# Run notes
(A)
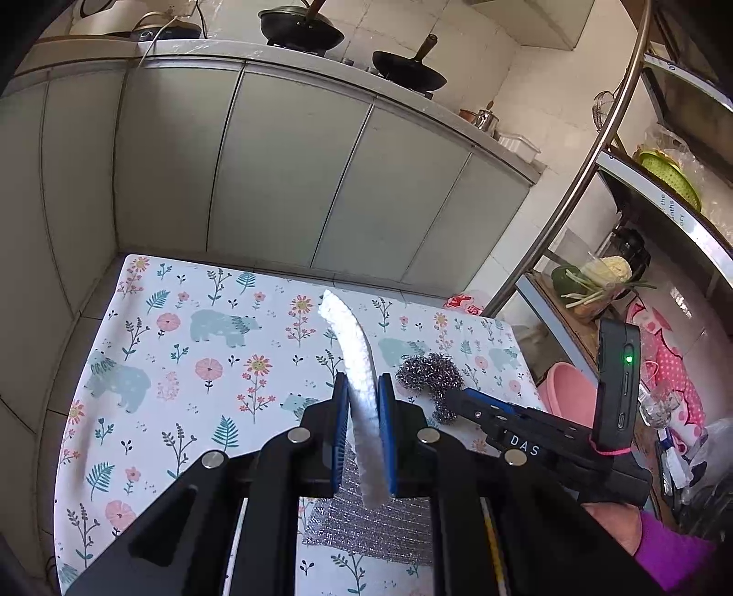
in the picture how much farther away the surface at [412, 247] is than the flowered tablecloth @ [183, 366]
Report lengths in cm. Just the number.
91.0
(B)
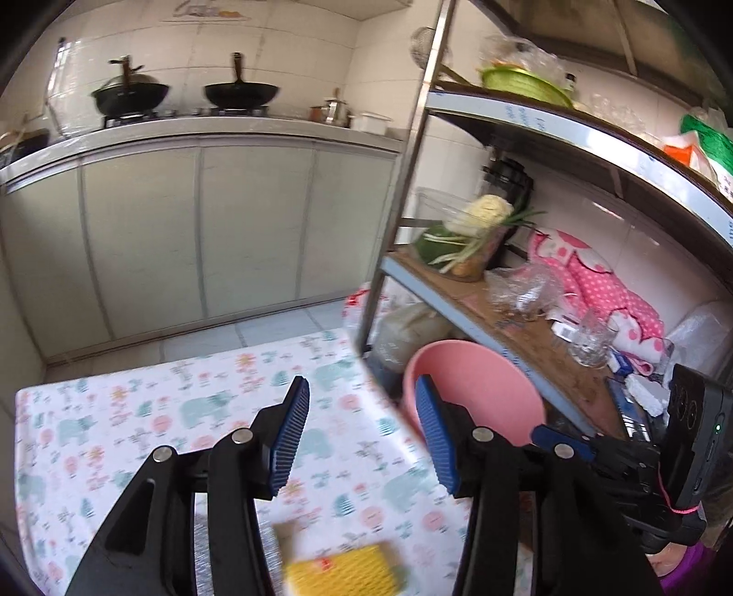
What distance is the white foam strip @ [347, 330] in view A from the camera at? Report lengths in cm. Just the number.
12.7
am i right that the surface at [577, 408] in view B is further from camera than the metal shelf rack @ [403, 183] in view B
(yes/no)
No.
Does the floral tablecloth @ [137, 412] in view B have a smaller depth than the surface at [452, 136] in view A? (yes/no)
Yes.
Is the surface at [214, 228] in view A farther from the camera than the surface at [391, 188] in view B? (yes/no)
No.
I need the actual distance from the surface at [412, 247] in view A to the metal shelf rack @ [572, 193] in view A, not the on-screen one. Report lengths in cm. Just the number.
67.6
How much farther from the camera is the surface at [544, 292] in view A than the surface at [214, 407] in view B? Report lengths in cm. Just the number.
30.0
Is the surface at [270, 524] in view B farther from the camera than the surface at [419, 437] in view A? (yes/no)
Yes.
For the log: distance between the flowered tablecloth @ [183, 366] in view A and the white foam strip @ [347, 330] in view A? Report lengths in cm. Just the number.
14.9
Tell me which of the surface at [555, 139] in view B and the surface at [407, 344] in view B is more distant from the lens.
surface at [407, 344] in view B
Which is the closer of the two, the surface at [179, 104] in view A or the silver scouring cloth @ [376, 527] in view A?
silver scouring cloth @ [376, 527] in view A
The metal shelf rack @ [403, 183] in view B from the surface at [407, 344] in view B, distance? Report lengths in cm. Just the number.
36.6
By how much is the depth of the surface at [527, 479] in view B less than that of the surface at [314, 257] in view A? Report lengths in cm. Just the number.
96.2
